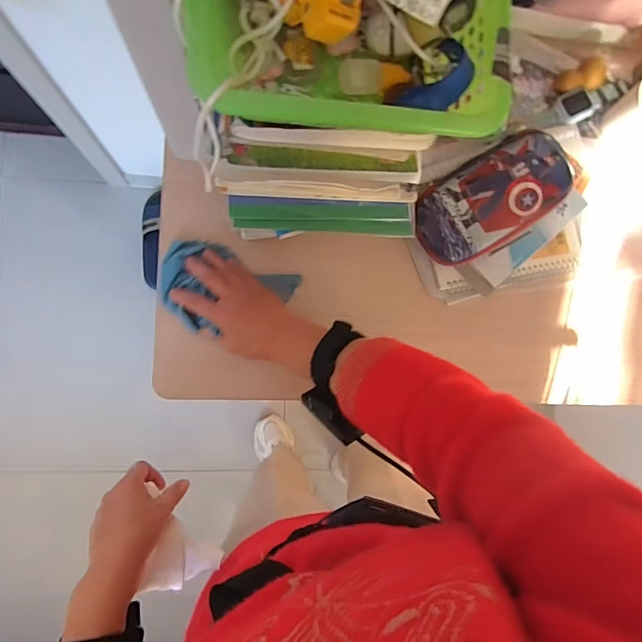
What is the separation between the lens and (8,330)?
1.268 metres

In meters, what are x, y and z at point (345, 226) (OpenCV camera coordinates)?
(0.027, -0.105, 0.497)

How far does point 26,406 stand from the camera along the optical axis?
125.5cm

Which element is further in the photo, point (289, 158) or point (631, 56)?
point (631, 56)

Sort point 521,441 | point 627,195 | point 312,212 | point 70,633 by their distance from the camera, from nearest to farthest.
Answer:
point 521,441 → point 70,633 → point 312,212 → point 627,195

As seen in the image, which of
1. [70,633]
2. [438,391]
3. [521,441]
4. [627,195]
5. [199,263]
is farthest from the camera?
[627,195]

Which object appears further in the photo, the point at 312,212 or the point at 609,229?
the point at 609,229

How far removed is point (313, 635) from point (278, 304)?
316 mm

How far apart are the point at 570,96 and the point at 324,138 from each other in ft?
1.413

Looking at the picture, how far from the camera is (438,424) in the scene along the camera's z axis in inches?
11.87

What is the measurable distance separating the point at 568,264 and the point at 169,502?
22.71 inches

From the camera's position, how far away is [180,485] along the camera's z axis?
0.496 meters

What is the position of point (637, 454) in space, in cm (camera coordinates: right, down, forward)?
(57.7, 24.3, 81.4)

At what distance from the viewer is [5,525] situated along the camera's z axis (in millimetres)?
1199

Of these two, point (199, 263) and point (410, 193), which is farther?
point (199, 263)

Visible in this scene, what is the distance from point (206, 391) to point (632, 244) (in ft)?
2.015

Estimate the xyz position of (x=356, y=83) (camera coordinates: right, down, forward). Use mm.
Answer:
(28, -187, 352)

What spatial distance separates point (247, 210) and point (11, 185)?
118.0cm

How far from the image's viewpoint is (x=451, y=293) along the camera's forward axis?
1.917 feet

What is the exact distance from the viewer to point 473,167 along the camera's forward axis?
1.848 ft

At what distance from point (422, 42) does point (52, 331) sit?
1.381 m

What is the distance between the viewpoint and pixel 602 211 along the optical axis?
64.1cm

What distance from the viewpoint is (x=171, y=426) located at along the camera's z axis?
1387 millimetres
